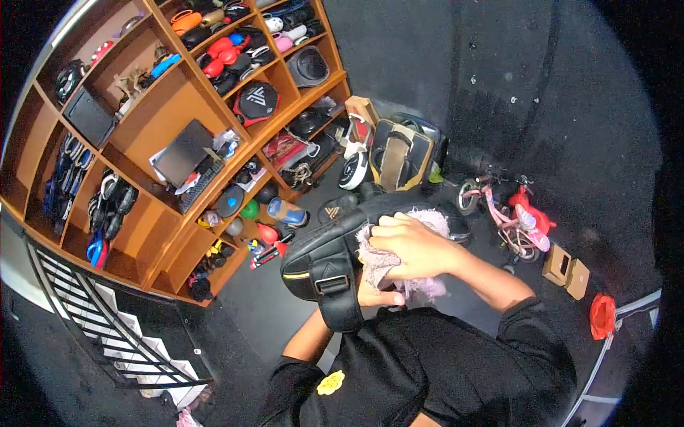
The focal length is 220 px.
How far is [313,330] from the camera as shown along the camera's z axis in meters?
0.410

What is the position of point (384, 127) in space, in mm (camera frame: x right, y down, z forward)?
(371, -673, 1468)

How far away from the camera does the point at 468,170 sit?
1416 mm

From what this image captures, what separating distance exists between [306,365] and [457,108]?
1.621m

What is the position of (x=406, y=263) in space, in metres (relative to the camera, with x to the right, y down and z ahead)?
(0.112, 0.066, 0.320)

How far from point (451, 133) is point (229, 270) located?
7.124ft

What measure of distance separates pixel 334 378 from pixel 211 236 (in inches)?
69.41

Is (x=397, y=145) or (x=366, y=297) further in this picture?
(x=397, y=145)

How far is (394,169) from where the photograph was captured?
1.548 meters

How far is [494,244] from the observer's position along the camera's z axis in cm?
127.7

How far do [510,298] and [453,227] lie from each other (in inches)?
53.36

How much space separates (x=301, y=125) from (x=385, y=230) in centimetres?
170.7

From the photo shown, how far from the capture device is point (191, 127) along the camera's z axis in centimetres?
123.3

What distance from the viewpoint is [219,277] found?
5.947 ft

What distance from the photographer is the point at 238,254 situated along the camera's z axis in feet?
6.113

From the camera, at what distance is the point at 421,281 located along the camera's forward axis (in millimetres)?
353

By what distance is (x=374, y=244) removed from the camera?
0.347m

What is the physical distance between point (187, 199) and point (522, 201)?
7.777 ft

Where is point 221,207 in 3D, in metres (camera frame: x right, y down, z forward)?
(-0.927, -0.107, 1.649)
